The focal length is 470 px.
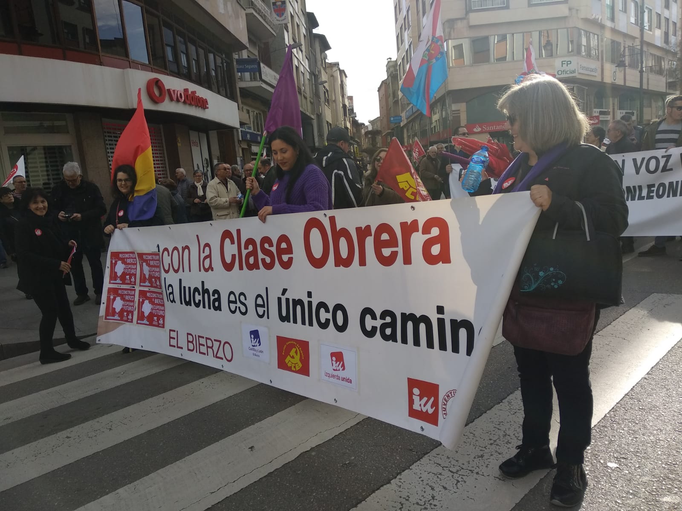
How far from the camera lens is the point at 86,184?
7051mm

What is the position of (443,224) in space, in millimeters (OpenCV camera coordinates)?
(511, -155, 2354)

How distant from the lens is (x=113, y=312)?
191 inches

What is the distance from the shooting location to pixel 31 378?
4629 millimetres

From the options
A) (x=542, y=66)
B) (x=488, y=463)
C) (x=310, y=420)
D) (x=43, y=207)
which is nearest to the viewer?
(x=488, y=463)

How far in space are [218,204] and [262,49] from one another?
94.7 ft

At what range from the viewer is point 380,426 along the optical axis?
3068 mm

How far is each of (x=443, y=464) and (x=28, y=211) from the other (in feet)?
15.7

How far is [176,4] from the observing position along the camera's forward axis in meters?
17.1

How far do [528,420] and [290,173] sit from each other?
2.51m

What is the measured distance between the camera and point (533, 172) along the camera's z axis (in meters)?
2.11

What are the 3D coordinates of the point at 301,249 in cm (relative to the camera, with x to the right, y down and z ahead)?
(-26, -4, 309)

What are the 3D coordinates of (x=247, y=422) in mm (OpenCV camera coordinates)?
(-651, 1161, 3271)

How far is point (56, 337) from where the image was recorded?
5832 millimetres

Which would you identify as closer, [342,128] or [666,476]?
[666,476]

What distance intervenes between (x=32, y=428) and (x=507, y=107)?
3.91m

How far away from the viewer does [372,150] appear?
22.9 ft

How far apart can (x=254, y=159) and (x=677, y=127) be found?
23.2 meters

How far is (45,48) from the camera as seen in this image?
1272 centimetres

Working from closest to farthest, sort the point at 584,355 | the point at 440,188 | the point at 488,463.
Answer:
the point at 584,355 → the point at 488,463 → the point at 440,188

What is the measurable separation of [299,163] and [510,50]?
38.9 meters

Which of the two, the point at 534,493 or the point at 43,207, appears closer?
the point at 534,493

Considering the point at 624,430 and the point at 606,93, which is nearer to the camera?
the point at 624,430
